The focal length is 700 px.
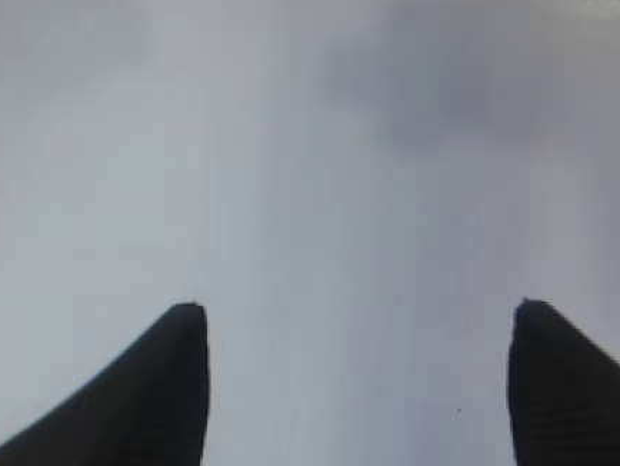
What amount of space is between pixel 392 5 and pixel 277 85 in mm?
55

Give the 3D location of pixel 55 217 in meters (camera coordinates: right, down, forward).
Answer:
(-0.093, -0.006, 0.264)

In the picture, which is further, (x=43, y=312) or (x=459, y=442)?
(x=459, y=442)

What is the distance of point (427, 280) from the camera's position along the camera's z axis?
285 mm

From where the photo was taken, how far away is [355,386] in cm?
28.8

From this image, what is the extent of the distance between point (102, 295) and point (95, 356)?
0.02 metres

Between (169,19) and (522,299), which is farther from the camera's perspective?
(522,299)

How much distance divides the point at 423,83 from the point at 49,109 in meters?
0.14

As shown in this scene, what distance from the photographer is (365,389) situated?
0.947 feet

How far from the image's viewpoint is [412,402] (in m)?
0.29

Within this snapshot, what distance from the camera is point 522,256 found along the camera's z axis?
288 mm

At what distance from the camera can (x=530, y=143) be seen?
282 mm

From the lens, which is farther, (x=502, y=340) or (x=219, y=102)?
(x=502, y=340)

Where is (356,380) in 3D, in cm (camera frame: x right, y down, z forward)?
(1.9, 5.9, 28.8)

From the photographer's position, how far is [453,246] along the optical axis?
11.19 inches

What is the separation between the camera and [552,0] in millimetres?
274

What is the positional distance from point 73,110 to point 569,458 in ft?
0.71

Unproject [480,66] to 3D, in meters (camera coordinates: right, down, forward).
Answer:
(0.068, -0.067, 0.274)

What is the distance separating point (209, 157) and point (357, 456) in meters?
0.13

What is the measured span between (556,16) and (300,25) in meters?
0.10

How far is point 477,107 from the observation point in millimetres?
277
